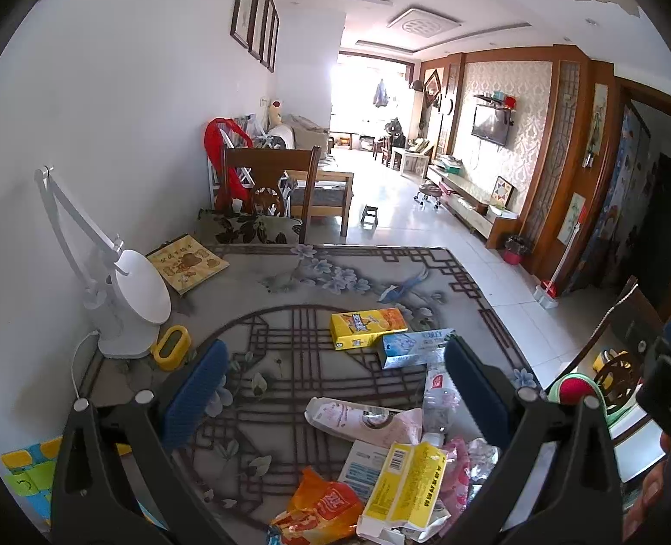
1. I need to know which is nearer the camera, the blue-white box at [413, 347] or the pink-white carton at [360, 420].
pink-white carton
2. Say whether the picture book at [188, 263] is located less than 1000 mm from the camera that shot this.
yep
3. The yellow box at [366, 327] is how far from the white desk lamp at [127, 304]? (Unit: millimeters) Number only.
420
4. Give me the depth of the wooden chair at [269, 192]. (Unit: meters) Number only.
1.037
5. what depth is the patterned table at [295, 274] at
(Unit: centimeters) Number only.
62.3
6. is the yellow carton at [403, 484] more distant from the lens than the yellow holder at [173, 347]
nope
